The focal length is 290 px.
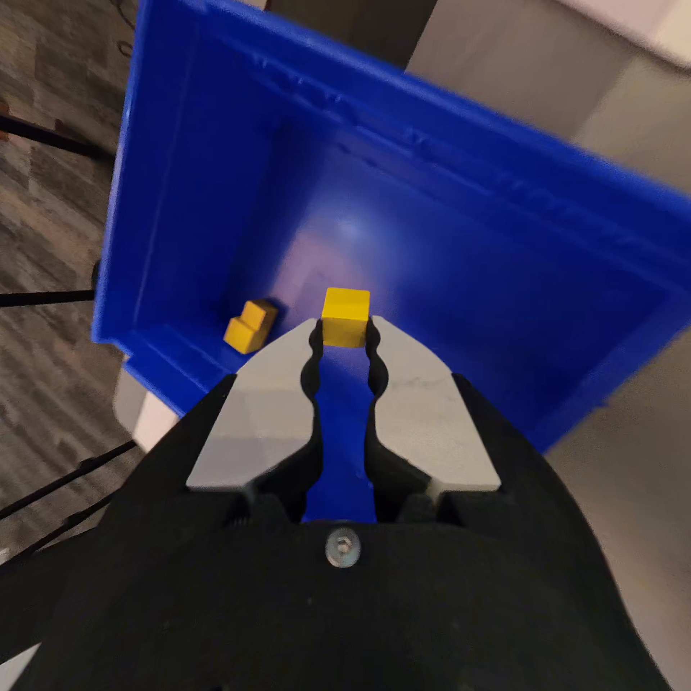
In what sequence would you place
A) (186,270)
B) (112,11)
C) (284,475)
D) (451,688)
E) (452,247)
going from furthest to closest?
(112,11) → (186,270) → (452,247) → (284,475) → (451,688)

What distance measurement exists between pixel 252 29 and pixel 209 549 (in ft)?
0.62

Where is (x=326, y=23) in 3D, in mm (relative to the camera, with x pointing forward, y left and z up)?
(201, 13, 223)

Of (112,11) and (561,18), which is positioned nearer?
(561,18)

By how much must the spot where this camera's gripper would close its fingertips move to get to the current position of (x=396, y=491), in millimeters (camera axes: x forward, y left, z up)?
(-72, -13, -46)

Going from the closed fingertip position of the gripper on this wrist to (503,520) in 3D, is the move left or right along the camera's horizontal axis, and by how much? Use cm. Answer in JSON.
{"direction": "right", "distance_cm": 3.1}

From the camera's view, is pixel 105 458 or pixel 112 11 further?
pixel 112 11

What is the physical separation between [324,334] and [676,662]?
35.0 centimetres

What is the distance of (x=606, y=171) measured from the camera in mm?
92

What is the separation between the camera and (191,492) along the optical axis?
6.1cm

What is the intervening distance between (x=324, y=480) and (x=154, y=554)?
0.16 m

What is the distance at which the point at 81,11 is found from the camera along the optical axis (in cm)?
124.1

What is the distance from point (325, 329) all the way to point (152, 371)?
0.16 metres

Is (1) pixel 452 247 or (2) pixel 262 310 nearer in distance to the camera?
(1) pixel 452 247

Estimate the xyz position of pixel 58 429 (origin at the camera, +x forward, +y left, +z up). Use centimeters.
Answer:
(213.5, 211.4, -61.9)

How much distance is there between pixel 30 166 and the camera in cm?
159.2

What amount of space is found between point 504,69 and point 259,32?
0.14 metres

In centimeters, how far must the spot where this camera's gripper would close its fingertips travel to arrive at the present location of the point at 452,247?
11.3

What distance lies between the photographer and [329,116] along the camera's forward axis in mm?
169

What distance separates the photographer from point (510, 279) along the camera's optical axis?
0.636 ft

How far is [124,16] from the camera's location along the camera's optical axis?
1.16 meters

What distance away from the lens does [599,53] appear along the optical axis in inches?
6.16

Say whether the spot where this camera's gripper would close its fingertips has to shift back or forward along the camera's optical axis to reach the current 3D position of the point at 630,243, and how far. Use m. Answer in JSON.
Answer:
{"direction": "back", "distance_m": 0.025}

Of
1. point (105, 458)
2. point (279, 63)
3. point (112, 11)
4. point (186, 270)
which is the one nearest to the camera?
point (279, 63)

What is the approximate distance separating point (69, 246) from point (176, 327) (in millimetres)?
2025

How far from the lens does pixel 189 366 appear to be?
0.23 m

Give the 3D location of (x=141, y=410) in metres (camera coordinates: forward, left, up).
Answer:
(0.378, 0.265, -0.085)
